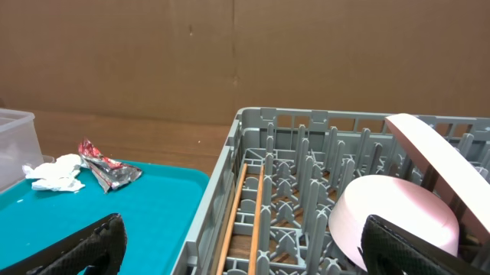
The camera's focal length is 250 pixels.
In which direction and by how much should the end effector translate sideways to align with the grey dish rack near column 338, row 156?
0.15 m right
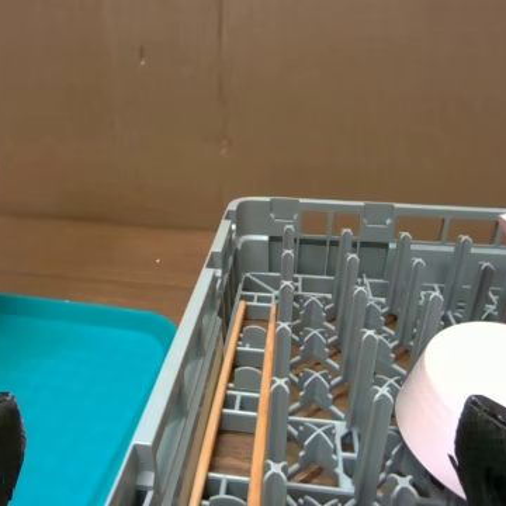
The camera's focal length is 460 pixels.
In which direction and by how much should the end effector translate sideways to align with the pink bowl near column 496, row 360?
0.14 m right
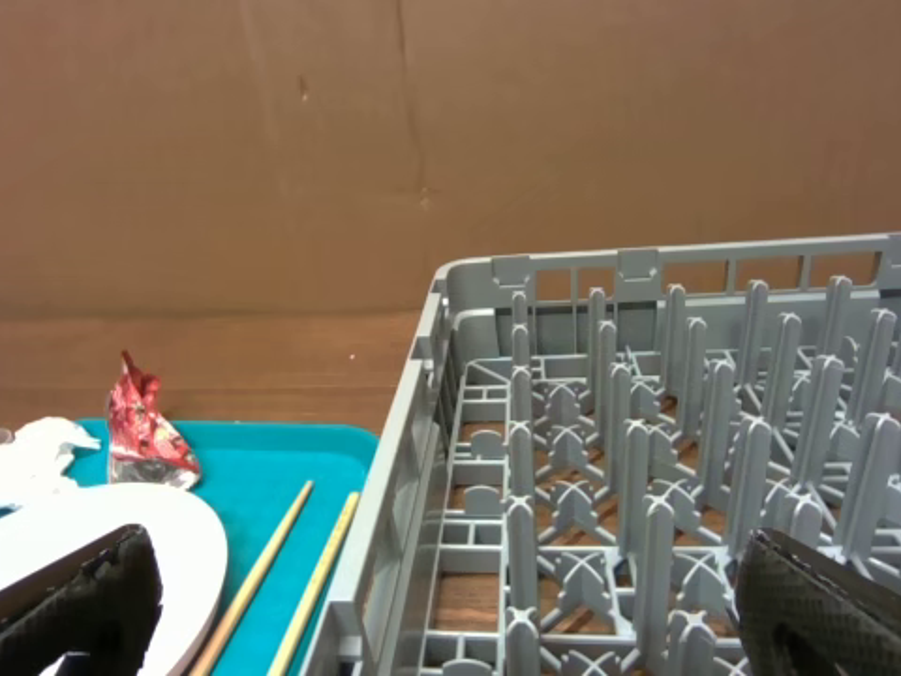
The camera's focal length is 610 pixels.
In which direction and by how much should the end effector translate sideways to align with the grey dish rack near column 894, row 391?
0.28 m right
